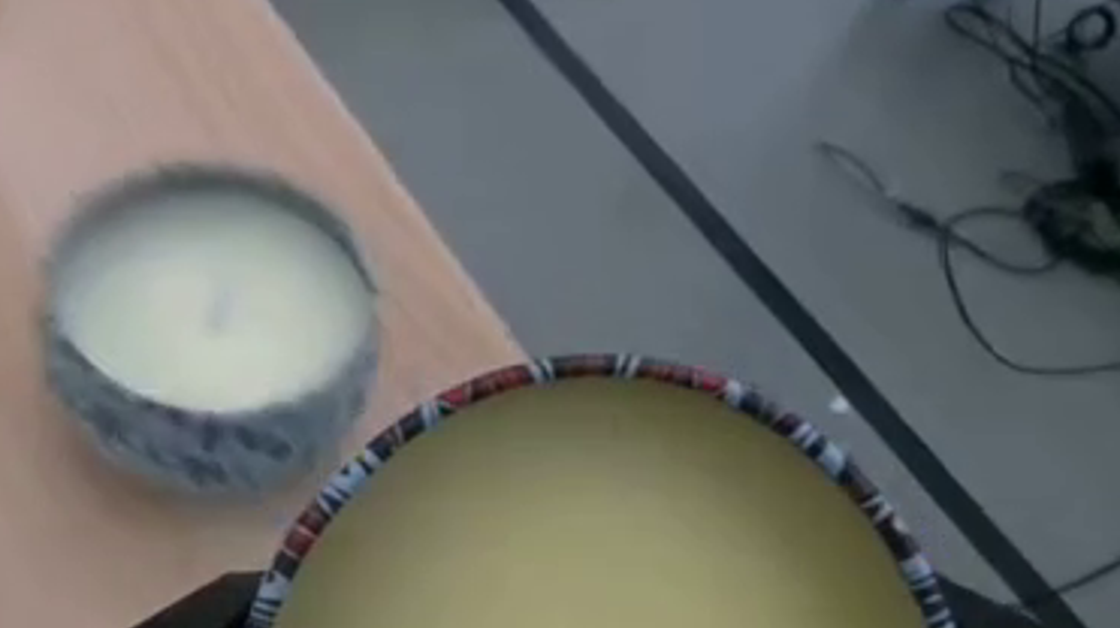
Seen from the camera, the blue-and-white patterned candle tin located at (209, 285) lies at a depth of 18.4 centimetres.
The span of the blue-and-white patterned candle tin located at (209, 285) from edge to edge is 5.8 centimetres.
